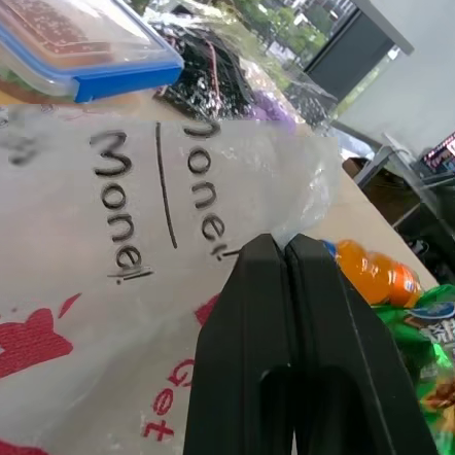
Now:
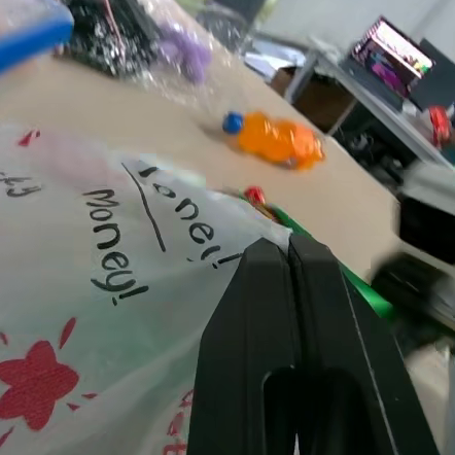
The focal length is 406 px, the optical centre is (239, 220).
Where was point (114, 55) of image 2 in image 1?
[210, 106]
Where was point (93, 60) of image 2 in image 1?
[189, 106]
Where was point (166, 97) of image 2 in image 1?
hidden
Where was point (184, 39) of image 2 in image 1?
[275, 107]
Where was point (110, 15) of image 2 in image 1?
[214, 71]
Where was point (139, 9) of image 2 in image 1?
[240, 71]
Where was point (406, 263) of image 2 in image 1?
moved
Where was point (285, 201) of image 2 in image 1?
hidden
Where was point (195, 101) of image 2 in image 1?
hidden
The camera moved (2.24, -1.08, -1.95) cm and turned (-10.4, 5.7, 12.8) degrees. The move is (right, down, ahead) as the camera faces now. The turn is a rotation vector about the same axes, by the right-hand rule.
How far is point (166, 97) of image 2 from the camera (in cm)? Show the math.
In image 1: hidden, so can't triangulate
Depth by eye ~ 49.8 cm
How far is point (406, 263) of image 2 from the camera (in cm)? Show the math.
In image 1: it moved, so can't triangulate
Depth by eye ~ 21.9 cm
